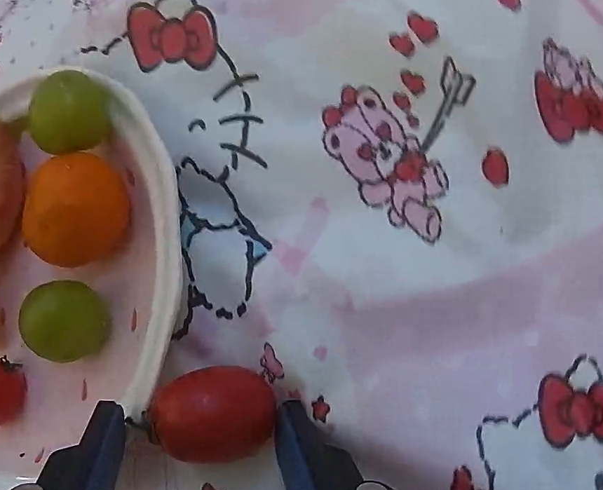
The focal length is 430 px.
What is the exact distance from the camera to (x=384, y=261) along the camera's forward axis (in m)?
0.12

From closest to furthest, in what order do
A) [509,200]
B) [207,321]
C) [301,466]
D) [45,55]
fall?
[301,466], [509,200], [207,321], [45,55]

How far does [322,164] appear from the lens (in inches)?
5.14

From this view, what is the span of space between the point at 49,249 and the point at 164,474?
0.09 meters

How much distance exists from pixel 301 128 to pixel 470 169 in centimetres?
5.3

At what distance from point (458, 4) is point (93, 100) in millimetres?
127

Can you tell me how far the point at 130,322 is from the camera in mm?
143

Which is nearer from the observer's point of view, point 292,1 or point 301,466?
point 301,466

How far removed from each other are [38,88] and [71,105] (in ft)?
0.06

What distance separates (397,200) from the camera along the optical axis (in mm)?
122

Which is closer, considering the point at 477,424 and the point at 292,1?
the point at 477,424

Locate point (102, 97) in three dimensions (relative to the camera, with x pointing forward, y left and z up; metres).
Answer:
(0.140, 0.069, 0.056)

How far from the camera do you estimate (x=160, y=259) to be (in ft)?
0.41

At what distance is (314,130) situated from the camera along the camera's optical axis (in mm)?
132

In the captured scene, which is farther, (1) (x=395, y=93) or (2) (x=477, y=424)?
(1) (x=395, y=93)

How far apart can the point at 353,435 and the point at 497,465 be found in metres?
0.04

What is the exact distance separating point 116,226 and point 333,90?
0.09 metres

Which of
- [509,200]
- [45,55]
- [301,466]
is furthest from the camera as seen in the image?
[45,55]

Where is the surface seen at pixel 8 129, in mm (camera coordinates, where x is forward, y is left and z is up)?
(170, 137, 62)

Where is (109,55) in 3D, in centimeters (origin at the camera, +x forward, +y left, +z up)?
(15.5, 7.4, 8.1)

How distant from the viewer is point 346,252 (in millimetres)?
124

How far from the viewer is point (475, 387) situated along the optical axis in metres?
0.10

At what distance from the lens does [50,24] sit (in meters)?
0.17
